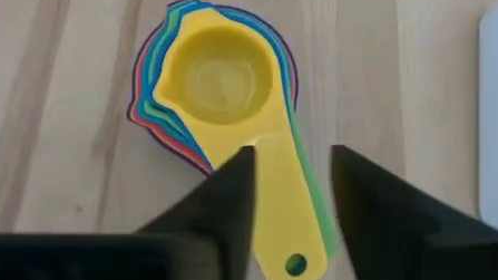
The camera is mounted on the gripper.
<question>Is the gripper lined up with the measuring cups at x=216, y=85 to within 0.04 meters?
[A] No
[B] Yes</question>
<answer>B</answer>
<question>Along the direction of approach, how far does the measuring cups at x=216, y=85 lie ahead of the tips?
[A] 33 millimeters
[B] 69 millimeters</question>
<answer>B</answer>
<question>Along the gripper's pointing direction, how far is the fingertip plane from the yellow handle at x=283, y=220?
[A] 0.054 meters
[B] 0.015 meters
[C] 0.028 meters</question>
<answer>C</answer>
